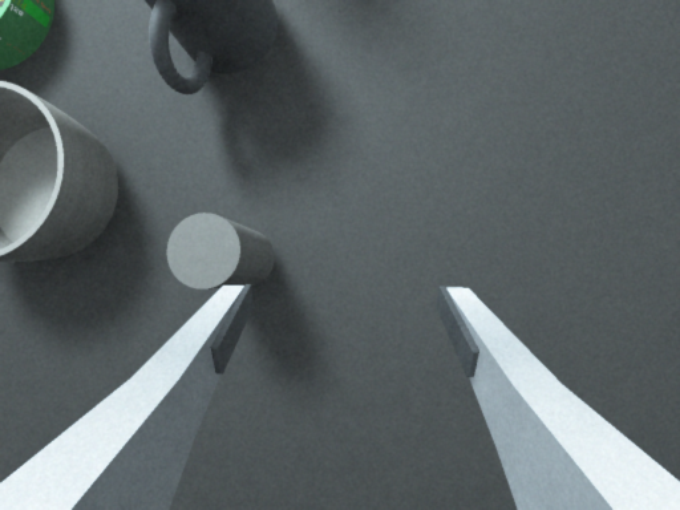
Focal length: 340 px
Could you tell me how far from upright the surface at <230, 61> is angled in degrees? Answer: 0
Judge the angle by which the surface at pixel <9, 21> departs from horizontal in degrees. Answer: 89
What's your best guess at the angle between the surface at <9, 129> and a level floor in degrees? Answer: 81
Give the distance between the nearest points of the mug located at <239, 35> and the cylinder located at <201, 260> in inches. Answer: 3.4
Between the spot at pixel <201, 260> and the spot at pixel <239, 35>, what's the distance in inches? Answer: 6.0
